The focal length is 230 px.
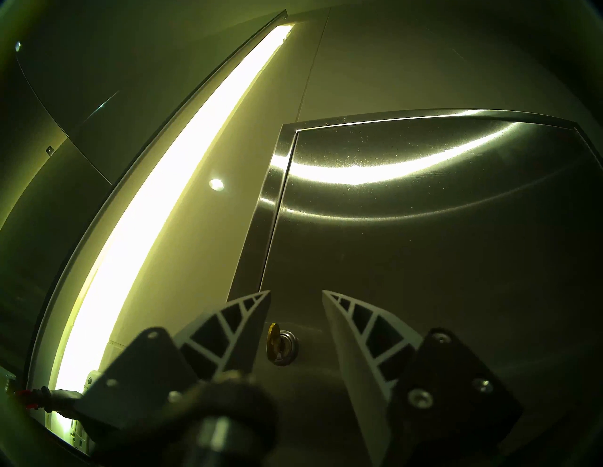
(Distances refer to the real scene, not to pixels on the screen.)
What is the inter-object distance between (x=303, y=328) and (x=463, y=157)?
8.44 inches

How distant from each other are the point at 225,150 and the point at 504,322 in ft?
1.162

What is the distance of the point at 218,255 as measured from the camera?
212 mm

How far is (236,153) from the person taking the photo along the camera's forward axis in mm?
311

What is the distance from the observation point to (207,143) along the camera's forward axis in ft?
1.153

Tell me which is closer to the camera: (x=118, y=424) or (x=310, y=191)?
(x=118, y=424)

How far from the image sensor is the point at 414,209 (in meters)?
0.183

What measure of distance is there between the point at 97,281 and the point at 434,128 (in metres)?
0.400

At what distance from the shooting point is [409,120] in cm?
25.4

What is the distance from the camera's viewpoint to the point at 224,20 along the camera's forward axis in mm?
1108

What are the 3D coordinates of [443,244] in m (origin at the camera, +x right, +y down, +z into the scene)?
(0.107, 0.010, 0.159)

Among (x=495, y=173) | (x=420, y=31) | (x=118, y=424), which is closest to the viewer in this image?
(x=118, y=424)

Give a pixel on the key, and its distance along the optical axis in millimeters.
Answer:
(278, 342), 144 millimeters

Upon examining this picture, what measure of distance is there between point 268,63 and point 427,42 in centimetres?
37.8

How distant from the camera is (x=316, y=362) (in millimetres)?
137

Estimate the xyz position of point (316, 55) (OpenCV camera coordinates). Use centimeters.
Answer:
(4.6, -40.7, 48.7)

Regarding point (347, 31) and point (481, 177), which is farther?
point (347, 31)

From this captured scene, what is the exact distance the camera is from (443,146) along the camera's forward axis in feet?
0.711
